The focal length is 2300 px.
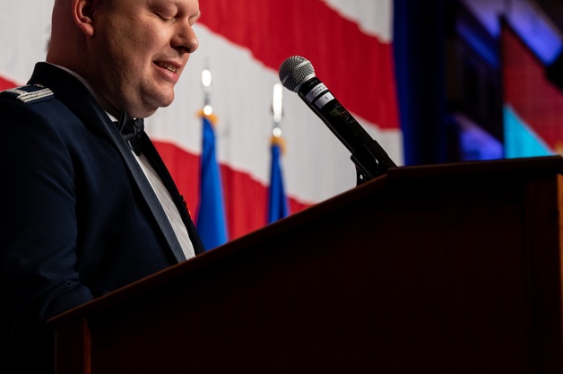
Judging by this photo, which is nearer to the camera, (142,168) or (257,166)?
(142,168)

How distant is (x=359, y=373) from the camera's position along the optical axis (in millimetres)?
2127

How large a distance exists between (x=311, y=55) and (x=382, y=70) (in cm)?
92

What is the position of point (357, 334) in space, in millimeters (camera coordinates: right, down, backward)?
(71, 138, -2142)

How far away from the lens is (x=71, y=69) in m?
3.36

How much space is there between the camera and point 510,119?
604 inches

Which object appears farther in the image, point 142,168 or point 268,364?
point 142,168

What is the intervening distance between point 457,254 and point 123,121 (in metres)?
1.36

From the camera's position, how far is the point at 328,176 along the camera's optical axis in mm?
7397

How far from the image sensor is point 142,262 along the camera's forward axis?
9.48 feet

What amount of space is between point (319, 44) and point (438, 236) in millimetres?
5246

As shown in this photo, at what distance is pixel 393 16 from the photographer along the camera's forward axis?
8869 mm

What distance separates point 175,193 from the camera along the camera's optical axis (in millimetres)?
3478

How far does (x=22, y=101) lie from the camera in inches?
113

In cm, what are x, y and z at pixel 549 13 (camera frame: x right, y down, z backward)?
(231, -150, -1975)

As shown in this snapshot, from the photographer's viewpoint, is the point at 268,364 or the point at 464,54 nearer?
the point at 268,364

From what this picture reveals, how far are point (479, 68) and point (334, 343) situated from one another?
53.6 ft

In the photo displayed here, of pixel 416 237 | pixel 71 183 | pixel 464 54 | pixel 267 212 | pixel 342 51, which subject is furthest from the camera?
pixel 464 54

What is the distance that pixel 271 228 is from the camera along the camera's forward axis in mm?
2159

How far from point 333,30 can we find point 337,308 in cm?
541

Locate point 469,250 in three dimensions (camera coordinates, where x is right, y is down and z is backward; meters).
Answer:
(0.17, 0.06, -2.08)

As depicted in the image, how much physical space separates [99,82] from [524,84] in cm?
1328

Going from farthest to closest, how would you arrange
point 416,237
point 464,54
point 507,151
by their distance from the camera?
1. point 464,54
2. point 507,151
3. point 416,237
